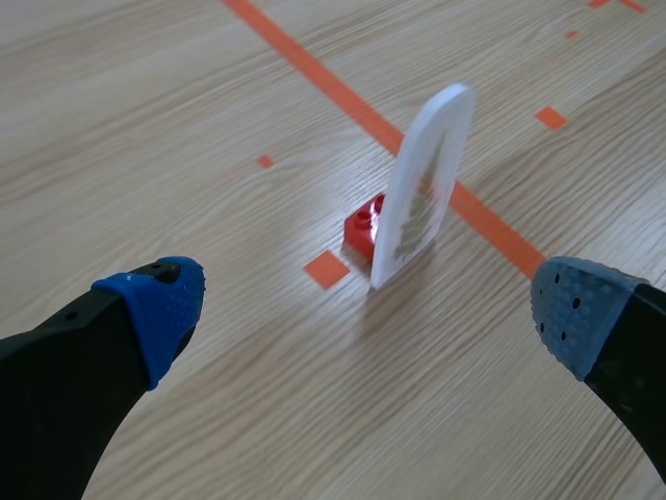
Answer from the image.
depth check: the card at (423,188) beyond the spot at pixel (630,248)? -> no
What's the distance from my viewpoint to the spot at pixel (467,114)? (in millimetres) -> 168 mm
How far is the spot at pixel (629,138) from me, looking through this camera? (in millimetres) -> 303 mm
